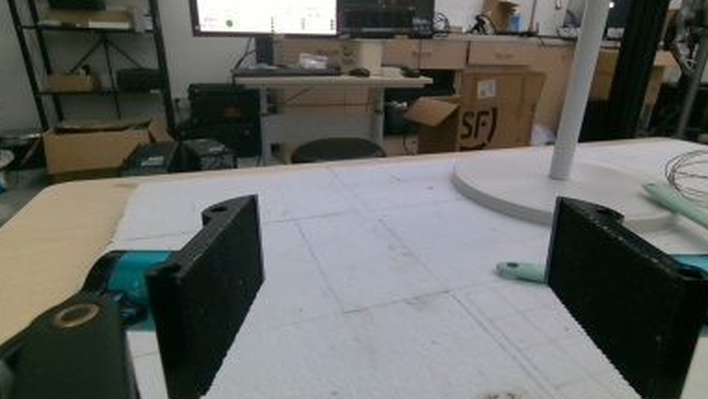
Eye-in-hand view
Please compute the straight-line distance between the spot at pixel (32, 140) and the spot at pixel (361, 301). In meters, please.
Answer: About 2.956 meters, straight-line.
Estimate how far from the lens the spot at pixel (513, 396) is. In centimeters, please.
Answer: It's 16.4 centimeters away.
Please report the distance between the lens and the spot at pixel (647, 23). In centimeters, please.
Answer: Its depth is about 124.0 centimeters.
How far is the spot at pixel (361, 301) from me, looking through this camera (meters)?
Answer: That's 0.225 meters.
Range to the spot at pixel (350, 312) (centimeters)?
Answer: The camera is 21.7 centimeters from the spot at pixel (350, 312).
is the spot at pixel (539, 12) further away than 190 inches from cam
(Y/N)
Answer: N.
